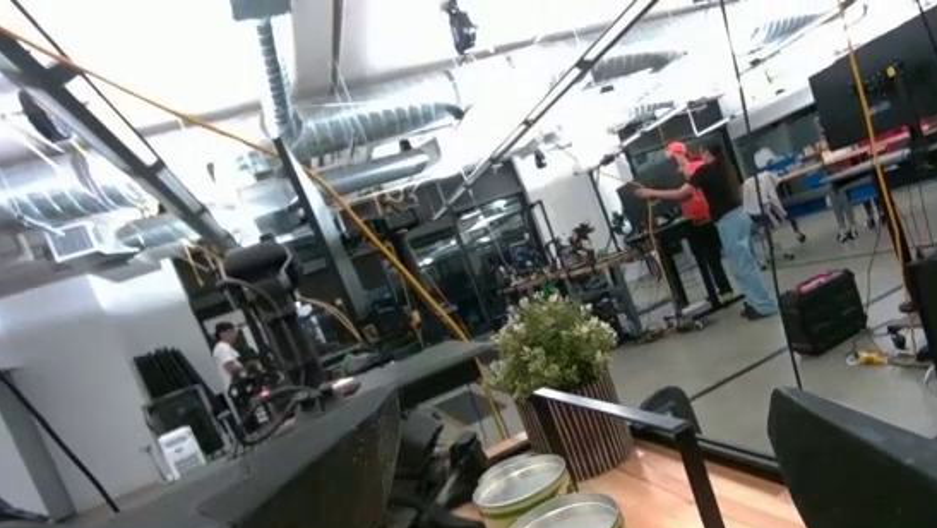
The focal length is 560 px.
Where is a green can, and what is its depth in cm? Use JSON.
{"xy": [523, 480], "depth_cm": 38.0}
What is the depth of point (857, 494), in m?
0.082
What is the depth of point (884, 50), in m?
2.513
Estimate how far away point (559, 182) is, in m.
5.095
